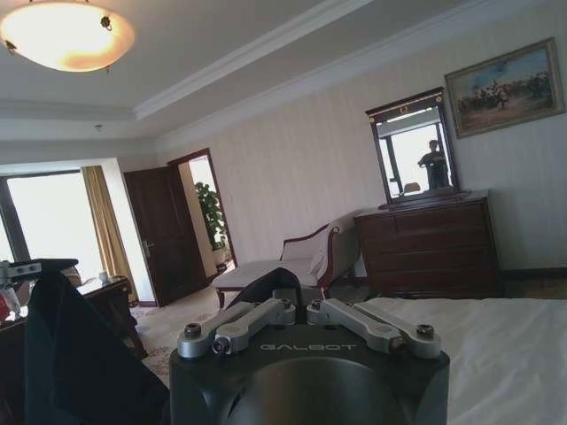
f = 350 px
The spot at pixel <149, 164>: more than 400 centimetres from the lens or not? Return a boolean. True
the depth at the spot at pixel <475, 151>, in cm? Somewhere near 313.7 centimetres.
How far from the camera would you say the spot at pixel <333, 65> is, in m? The depth is 3.630 metres.
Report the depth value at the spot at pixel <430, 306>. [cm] The depth is 161.8 centimetres.
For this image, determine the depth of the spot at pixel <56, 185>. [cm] The spot at pixel <56, 185> sits about 500.7 centimetres away.
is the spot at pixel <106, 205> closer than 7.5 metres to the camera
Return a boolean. True
